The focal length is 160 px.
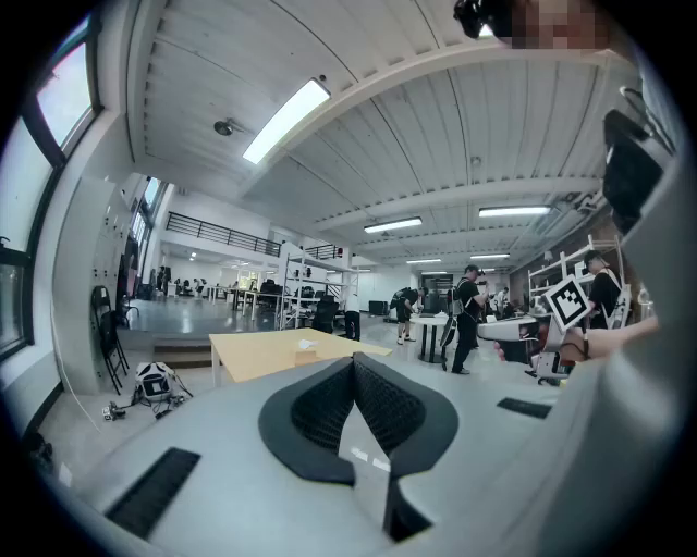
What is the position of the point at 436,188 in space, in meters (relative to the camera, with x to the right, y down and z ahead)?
(1.349, -1.371, 2.197)

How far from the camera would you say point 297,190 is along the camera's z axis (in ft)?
8.344

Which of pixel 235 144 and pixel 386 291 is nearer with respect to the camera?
pixel 235 144

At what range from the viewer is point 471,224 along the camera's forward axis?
314.6cm

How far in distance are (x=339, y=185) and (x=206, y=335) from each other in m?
3.190

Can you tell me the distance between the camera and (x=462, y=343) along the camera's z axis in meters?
1.872

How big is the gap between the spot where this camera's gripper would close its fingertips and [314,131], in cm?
186.0

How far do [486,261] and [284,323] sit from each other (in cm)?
686.0

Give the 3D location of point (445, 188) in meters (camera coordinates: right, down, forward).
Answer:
(1.495, -1.366, 2.147)

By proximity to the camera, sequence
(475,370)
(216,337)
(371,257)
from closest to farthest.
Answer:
(216,337), (475,370), (371,257)

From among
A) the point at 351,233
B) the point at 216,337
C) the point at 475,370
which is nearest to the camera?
the point at 216,337

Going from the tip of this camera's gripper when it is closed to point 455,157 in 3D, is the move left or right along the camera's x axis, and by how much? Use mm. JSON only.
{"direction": "right", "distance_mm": 1283}

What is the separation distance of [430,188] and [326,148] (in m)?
1.644

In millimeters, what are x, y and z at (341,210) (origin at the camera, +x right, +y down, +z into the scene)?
(-155, -1341, 3169)

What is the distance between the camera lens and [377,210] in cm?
286.3

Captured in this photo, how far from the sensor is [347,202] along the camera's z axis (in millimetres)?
2881

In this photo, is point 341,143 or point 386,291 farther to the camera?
point 386,291

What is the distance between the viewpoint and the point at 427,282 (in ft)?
20.310

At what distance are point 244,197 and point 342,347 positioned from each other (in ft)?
9.748

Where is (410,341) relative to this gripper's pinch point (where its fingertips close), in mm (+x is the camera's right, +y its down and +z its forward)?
(1585, 1633, 3886)

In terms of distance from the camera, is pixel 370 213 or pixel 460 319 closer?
pixel 460 319

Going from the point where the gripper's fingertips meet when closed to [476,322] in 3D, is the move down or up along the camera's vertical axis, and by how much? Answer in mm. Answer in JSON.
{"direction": "down", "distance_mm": 549}

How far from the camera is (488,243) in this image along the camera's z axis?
157.71 inches

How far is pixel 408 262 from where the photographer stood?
5.317 meters

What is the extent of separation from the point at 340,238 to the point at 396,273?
7.926 feet

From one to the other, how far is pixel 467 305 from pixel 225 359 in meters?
2.480

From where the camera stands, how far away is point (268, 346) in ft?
3.359
